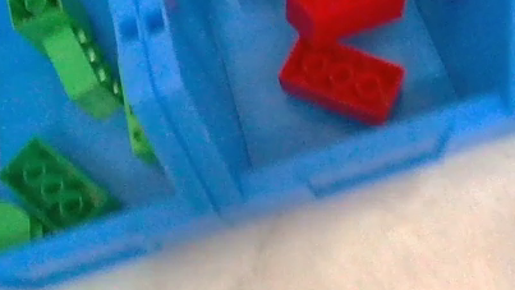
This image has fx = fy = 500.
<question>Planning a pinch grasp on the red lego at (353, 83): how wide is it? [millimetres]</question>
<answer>36mm</answer>
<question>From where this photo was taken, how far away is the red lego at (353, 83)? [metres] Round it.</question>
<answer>0.28m</answer>
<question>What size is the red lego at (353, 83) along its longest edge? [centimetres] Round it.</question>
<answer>6cm</answer>
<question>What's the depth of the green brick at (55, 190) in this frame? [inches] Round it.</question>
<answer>11in</answer>
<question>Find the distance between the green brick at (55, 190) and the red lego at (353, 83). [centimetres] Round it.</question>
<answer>18cm</answer>
